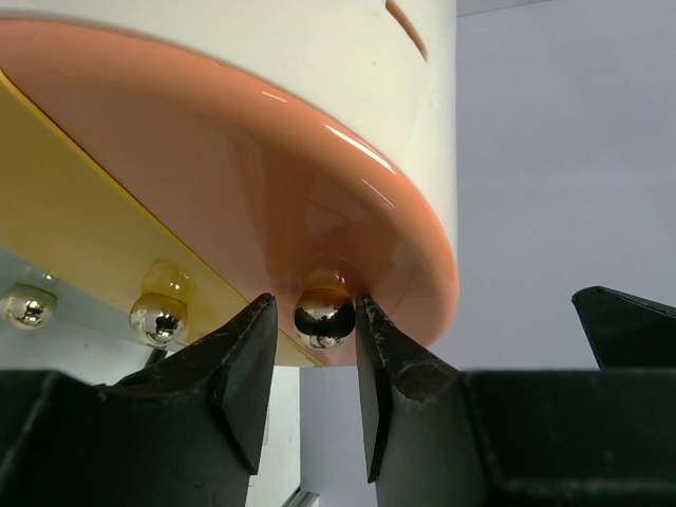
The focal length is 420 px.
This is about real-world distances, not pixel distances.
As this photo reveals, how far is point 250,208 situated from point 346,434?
0.633m

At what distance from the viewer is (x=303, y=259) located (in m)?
0.130

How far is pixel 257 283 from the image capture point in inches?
5.90

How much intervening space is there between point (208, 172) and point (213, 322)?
0.112 metres

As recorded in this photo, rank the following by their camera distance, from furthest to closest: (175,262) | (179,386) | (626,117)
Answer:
(626,117) > (175,262) > (179,386)

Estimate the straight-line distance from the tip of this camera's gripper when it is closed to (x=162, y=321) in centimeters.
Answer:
6.4

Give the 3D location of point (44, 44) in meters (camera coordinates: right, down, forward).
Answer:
(-0.054, -0.040, 0.078)

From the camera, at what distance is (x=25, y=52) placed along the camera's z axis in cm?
7.9

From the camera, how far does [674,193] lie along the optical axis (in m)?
0.520

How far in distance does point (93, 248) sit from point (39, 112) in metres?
0.063

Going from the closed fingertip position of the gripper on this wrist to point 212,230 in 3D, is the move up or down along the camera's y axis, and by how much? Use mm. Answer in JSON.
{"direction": "up", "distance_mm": 25}

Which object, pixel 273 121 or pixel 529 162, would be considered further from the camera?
pixel 529 162

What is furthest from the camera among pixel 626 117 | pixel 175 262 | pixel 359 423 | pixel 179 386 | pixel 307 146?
pixel 359 423

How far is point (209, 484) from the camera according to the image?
77mm

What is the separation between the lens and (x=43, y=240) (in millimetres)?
143

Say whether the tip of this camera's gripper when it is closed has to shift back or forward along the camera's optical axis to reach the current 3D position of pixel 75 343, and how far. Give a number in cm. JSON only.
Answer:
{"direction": "forward", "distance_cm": 13.5}

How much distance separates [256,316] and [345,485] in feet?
2.151

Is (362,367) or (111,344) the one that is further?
(111,344)

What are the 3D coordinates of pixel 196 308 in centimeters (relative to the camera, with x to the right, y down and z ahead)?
(-5.8, 2.3, 18.1)

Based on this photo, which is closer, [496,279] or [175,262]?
[175,262]

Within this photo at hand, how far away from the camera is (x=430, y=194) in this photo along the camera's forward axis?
115 millimetres

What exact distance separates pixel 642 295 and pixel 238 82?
0.620 meters

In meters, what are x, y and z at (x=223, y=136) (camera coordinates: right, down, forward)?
(-0.023, -0.026, 0.088)

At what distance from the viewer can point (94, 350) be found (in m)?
0.298

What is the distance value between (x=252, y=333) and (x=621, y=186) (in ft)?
1.973

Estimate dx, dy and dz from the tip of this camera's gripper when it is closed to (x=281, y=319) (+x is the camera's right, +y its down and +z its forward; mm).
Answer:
(-15, 10, 28)

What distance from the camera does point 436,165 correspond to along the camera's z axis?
12.6 cm
